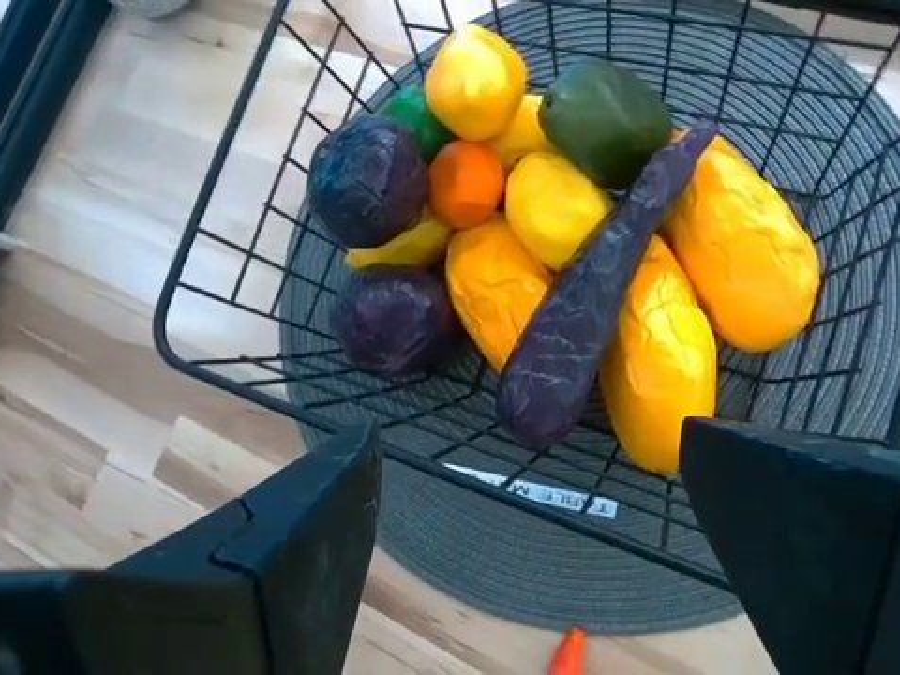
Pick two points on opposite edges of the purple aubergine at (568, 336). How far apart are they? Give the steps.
True span ≈ 14.3 cm
Edge pixels: (519, 440), (658, 153)
Span in the image = √((658 − 519)² + (440 − 153)²) = 319 px
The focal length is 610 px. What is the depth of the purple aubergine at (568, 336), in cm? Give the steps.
Depth = focal length × true span ÷ span in the image = 610 × 14.3 ÷ 319 = 27.3 cm
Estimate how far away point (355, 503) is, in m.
0.088
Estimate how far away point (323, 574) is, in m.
0.076
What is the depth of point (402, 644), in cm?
33.8
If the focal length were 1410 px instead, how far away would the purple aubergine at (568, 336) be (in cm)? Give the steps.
Depth = focal length × true span ÷ span in the image = 1410 × 14.3 ÷ 319 = 63.2 cm
